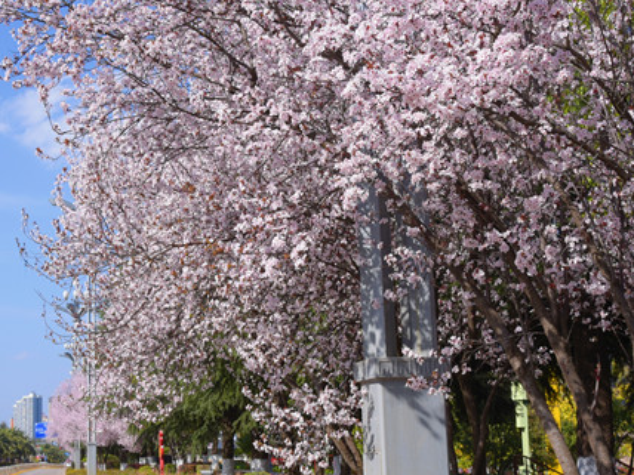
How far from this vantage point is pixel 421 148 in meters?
6.23

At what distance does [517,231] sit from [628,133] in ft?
4.91

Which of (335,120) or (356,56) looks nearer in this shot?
(356,56)

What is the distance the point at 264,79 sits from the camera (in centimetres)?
729

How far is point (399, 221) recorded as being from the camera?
7063 mm

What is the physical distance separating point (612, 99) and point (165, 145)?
4.23m

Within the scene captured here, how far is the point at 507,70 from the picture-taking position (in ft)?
17.2

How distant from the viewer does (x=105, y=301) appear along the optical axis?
13487mm

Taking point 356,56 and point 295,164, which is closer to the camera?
point 356,56

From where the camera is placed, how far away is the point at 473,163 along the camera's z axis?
20.3 feet

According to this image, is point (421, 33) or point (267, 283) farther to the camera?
point (267, 283)

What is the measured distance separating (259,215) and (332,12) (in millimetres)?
1627

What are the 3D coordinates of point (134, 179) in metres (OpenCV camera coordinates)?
(-2.28, -0.72, 11.29)

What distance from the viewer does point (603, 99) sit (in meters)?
6.17

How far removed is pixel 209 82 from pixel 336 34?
2.19 meters

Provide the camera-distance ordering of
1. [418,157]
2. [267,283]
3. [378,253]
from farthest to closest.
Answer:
[267,283]
[378,253]
[418,157]

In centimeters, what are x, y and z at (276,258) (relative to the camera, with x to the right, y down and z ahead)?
(-31, 15, 683)

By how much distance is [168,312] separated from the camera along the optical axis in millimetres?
10260

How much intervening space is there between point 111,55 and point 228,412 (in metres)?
14.8

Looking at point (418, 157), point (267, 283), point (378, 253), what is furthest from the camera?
point (267, 283)

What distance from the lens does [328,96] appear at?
695cm

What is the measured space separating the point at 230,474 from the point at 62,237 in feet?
70.1

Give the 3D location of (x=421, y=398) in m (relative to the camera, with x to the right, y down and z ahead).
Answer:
(0.73, 1.14, 6.55)
